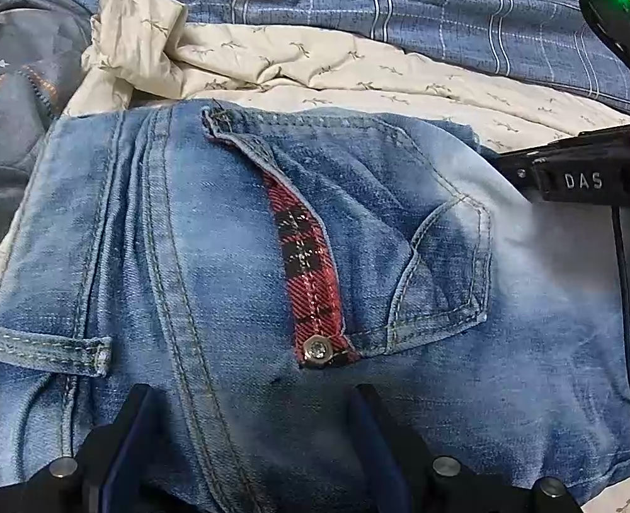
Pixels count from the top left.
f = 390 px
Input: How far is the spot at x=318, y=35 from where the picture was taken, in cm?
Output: ~37.9 cm
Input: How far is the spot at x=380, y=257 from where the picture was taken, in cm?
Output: ~14.0 cm
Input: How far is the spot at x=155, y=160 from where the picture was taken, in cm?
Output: ~15.3 cm
